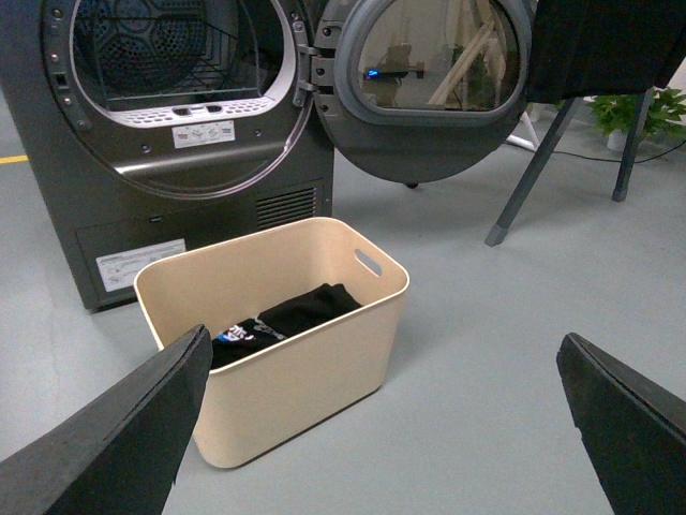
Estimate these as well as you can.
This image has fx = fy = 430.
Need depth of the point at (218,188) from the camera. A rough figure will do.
I'd estimate 91 cm.
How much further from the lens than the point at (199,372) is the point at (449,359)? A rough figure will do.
by 76 cm
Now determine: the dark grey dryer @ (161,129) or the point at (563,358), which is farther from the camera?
That would be the dark grey dryer @ (161,129).
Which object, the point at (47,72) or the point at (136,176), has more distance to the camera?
Farther: the point at (136,176)
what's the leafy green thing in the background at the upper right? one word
Plant
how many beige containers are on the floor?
There is one beige container on the floor.
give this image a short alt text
Laundry basket by an open dryer
